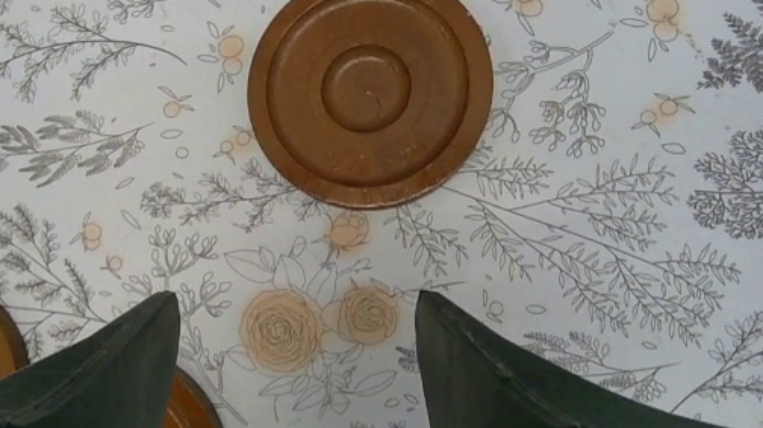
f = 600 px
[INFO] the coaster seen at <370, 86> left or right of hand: right
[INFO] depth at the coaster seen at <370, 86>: 26.9cm
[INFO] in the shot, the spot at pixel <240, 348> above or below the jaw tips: below
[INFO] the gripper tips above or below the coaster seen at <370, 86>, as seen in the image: below
